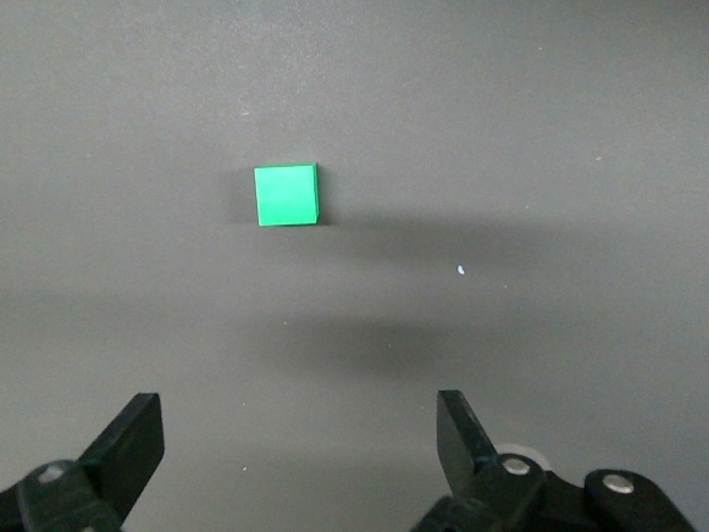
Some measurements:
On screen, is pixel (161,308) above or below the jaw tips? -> above
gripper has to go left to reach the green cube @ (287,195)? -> yep
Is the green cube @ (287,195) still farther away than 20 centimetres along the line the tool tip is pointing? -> nope
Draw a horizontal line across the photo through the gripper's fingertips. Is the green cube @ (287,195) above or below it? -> above
